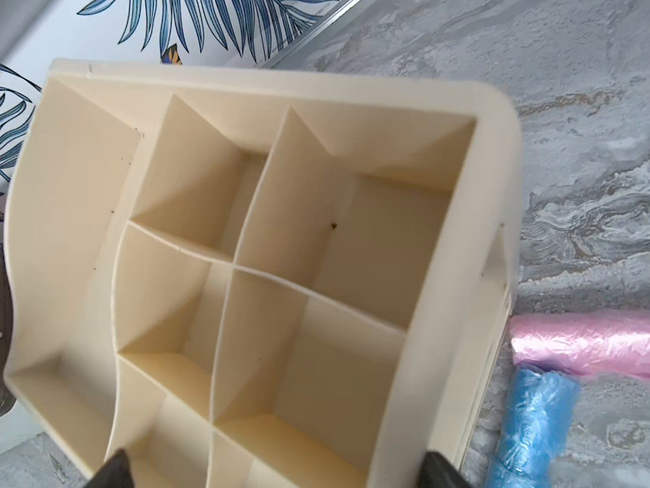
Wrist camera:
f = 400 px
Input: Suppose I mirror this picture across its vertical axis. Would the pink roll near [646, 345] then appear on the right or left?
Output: left
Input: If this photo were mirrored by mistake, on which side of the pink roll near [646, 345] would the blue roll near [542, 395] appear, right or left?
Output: right
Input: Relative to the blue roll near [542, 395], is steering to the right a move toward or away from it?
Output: toward
